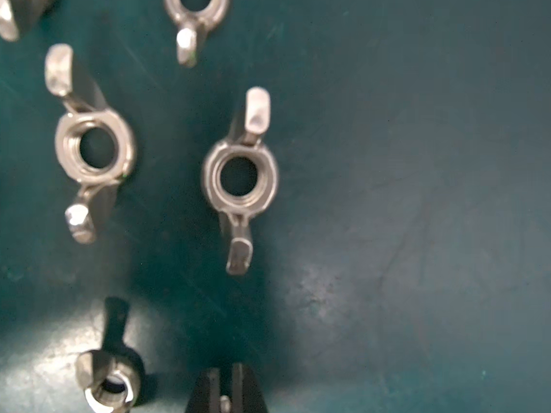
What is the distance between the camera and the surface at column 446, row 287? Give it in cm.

11.6 centimeters, roughly.

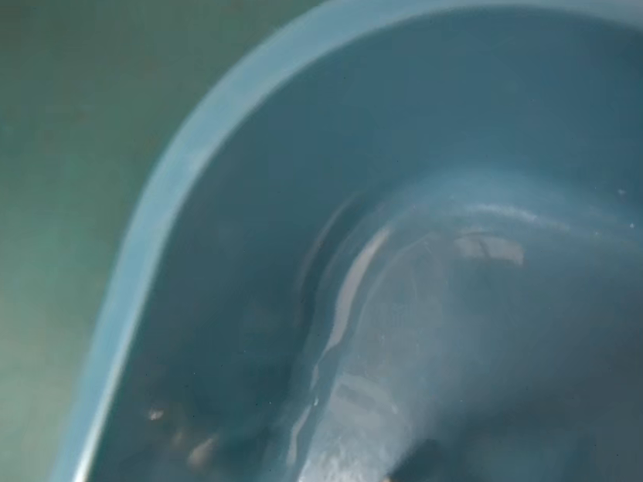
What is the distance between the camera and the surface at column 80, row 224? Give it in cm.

15.6 centimeters, roughly.

